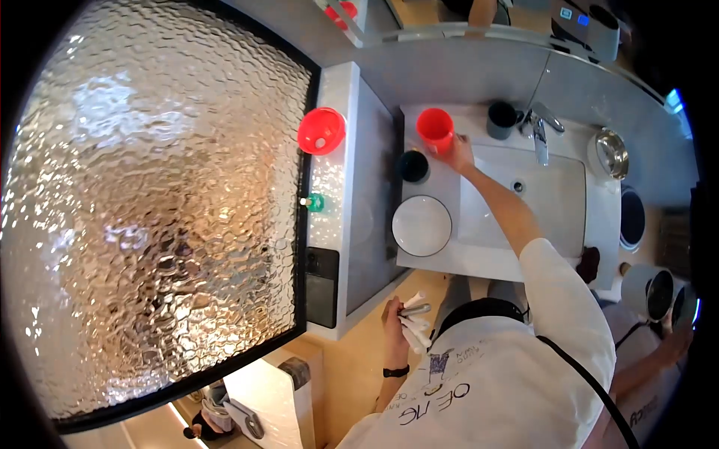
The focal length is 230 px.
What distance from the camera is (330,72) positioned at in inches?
16.52

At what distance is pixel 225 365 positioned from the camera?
0.303m

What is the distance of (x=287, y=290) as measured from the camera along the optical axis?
1.484ft

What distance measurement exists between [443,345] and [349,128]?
0.494 meters

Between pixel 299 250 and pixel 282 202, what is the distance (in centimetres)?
10.8

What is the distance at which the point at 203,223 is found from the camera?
0.275 meters

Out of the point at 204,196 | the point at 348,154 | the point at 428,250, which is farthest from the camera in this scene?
the point at 428,250

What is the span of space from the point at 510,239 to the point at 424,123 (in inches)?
12.57

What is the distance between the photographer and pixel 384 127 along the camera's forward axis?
0.629 m

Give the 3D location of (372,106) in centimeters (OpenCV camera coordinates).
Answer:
(5.2, -36.1, 55.4)

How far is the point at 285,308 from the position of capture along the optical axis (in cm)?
45.1

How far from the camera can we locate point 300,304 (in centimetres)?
48.0

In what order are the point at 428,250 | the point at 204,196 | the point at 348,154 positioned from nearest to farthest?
1. the point at 204,196
2. the point at 348,154
3. the point at 428,250

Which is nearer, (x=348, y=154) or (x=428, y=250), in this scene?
(x=348, y=154)

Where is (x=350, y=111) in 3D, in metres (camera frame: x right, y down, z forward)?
(-0.005, -0.258, 0.415)

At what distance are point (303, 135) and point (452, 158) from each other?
370 millimetres

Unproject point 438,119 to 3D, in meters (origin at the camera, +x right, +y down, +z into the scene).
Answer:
(0.199, -0.278, 0.459)

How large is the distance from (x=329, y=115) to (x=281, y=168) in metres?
0.141

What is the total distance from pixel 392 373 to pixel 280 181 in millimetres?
465

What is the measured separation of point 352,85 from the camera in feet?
1.328

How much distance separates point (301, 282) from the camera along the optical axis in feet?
1.556

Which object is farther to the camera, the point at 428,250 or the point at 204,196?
the point at 428,250
